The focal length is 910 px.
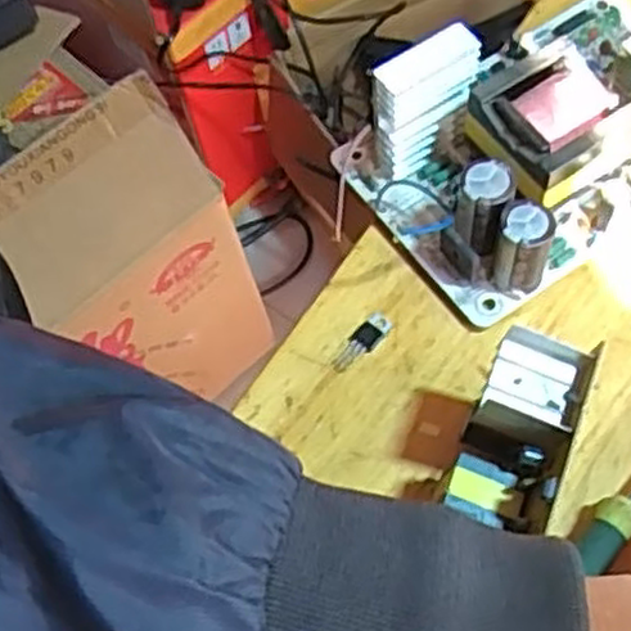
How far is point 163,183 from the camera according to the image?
721 mm

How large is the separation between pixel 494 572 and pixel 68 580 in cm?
9.6

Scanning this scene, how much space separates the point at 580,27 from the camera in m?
0.44

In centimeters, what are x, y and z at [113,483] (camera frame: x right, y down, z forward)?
(-4.1, 3.5, 18.9)

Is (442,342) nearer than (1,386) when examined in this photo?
No

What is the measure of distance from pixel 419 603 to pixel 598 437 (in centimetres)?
17.7

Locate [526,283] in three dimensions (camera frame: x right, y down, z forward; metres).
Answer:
(0.086, -0.013, 0.369)

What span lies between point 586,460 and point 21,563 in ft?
0.75

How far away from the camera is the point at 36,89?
802 millimetres

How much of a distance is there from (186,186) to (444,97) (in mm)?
377

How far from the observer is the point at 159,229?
0.74 meters

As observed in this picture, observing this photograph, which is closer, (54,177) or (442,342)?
(442,342)

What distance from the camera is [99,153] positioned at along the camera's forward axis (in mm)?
684

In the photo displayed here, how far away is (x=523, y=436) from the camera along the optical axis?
305 millimetres

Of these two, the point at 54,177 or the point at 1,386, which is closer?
the point at 1,386

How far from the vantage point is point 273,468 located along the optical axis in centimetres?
21.4

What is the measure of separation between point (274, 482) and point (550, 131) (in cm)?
21.8

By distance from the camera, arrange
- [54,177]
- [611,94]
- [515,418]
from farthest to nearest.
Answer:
[54,177]
[611,94]
[515,418]

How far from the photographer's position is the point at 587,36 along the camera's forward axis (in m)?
0.44

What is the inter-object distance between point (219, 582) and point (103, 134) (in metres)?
0.54

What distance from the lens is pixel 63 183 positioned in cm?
68.7

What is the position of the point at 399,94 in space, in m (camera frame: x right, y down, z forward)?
(0.034, -0.087, 0.369)

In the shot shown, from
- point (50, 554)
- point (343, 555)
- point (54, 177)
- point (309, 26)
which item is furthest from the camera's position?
point (309, 26)
